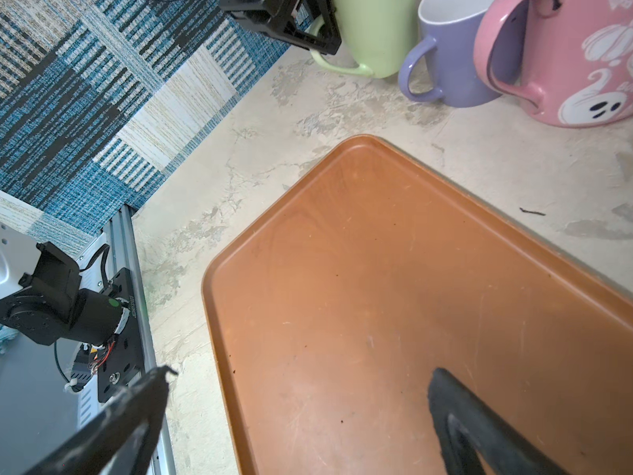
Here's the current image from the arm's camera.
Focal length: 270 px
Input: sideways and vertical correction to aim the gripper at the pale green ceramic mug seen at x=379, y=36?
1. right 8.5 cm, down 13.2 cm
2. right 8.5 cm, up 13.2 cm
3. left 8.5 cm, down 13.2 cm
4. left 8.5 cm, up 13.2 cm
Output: 2.
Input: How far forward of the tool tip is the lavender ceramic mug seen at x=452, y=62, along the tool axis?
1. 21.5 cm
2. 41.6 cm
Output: 1.
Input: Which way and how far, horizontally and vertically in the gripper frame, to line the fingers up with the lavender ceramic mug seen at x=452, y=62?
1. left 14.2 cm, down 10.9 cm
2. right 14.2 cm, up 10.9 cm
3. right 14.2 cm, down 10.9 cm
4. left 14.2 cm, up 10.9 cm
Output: 2.
